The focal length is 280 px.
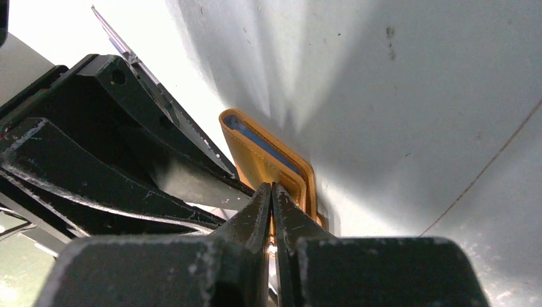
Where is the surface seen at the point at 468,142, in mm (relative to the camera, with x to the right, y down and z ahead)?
(43, -3, 60)

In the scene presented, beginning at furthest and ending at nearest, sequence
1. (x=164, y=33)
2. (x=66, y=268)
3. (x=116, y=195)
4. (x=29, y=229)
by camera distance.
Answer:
1. (x=29, y=229)
2. (x=164, y=33)
3. (x=116, y=195)
4. (x=66, y=268)

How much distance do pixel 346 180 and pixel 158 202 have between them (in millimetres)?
91

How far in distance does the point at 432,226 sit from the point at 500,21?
61mm

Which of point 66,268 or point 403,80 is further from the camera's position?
point 403,80

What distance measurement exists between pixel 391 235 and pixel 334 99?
59 millimetres

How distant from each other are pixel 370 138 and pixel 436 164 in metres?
0.02

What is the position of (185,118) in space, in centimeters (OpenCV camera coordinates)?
(-11.9, -4.9, 37.1)

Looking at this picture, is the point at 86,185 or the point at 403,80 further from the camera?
the point at 86,185

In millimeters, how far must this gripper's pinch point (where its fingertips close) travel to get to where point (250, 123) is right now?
39

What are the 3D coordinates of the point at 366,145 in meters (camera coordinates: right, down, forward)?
(0.031, -0.003, 0.090)

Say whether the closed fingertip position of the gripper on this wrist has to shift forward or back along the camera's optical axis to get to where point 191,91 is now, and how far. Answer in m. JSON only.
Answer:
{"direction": "forward", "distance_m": 0.104}

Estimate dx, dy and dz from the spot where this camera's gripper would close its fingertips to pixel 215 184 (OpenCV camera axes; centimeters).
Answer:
(-3.5, 0.1, 1.8)

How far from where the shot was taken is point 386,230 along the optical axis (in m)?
0.11

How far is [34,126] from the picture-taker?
0.10m

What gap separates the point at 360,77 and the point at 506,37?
34 millimetres

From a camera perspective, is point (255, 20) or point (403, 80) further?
point (255, 20)

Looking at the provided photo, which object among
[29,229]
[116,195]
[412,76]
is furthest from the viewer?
[29,229]

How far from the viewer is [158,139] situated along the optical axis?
149 mm

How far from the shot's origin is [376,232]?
0.12 meters

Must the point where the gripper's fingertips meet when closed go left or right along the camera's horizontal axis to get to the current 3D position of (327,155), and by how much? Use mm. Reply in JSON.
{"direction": "right", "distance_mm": 23}

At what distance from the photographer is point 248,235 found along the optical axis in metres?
0.08

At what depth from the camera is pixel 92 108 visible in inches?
5.42

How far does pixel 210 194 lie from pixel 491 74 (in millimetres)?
156

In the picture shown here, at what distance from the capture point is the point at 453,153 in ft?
0.21

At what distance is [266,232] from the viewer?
0.08 metres

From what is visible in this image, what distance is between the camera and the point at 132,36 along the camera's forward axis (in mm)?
360
